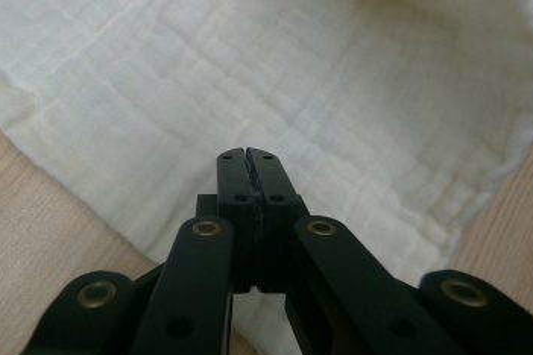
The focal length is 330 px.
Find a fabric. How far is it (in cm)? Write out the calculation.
Location: (295, 97)
Endpoints: (12, 141), (530, 141)
Apparent size = 530 - 12 = 518 px
Actual size ≈ 19.0 cm
Depth = focal length * actual size / apparent size = 330 * 19.0 / 518 = 12.1 cm
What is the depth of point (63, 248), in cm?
10.5
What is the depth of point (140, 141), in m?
0.116
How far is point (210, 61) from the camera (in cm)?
12.6
